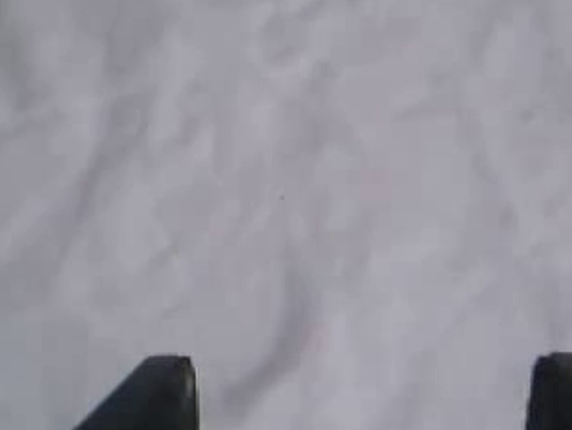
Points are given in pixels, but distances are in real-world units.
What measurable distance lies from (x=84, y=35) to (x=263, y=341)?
0.110 m

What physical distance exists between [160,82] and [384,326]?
10.1 cm

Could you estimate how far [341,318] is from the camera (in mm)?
273

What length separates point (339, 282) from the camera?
0.276m

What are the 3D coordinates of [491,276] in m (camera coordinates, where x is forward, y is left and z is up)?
(0.276, -0.061, -0.018)

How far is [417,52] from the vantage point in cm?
29.4

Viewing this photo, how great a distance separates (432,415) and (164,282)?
8.5 cm

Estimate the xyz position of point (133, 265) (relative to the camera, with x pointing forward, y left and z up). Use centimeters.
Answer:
(27.7, 4.4, -1.4)

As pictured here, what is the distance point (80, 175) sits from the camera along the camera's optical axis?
0.283 m

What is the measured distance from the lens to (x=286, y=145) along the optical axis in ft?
0.938

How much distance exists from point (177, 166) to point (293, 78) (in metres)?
0.045

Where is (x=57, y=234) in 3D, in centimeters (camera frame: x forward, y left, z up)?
(27.9, 6.6, -0.6)

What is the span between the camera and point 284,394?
26.7cm

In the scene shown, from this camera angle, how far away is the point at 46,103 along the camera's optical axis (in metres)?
0.289

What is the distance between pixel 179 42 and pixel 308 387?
113mm

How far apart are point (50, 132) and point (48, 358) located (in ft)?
0.219

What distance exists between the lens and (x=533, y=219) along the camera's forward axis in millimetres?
280

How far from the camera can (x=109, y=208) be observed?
0.281 m
